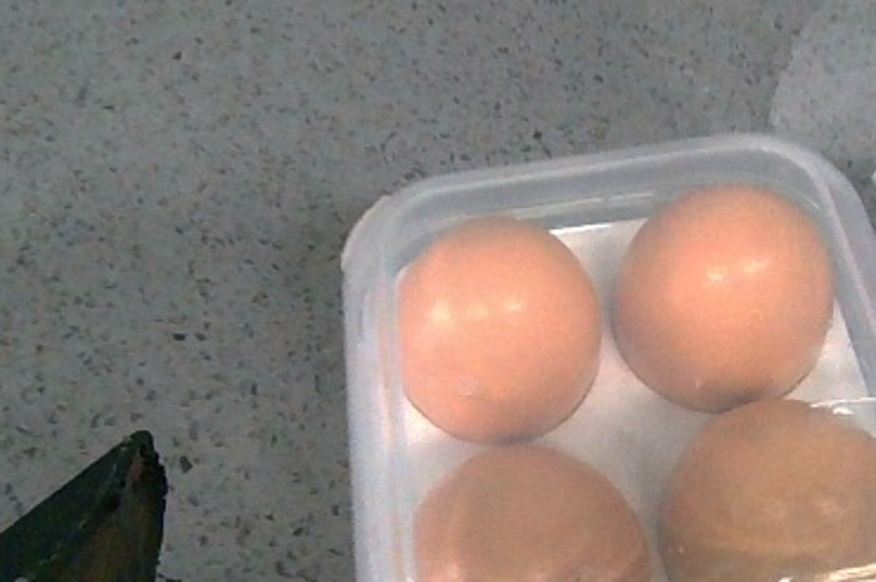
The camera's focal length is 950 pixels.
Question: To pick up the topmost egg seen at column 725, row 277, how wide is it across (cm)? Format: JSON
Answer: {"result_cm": 3.9}

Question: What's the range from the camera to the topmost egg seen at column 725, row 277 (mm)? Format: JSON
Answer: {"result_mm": 167}

